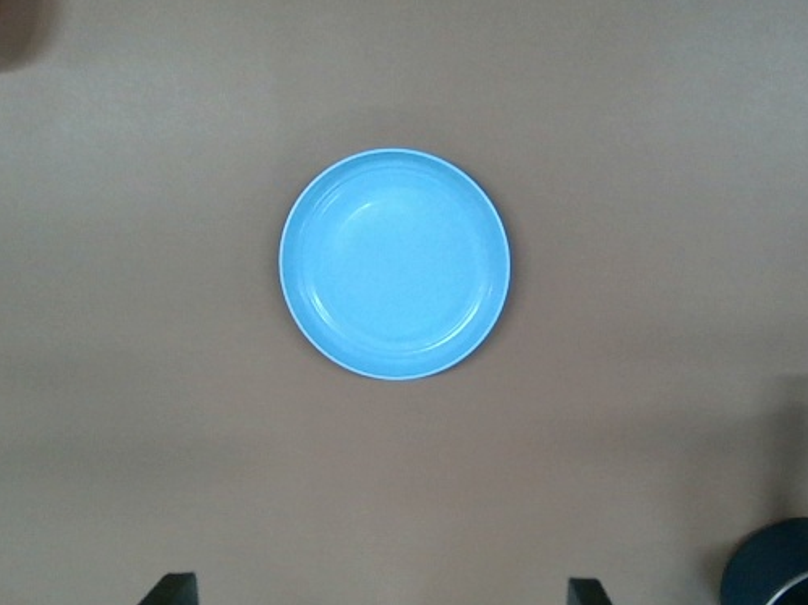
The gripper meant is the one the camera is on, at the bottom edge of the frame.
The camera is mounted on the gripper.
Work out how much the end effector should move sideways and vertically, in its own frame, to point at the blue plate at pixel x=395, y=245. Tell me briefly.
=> Shift 0.6 in left and 4.7 in up.
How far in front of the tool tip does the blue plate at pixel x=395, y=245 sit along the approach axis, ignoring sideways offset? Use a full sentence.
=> The remaining forward travel before the fingers are even with the blue plate at pixel x=395, y=245 is 15.8 in.
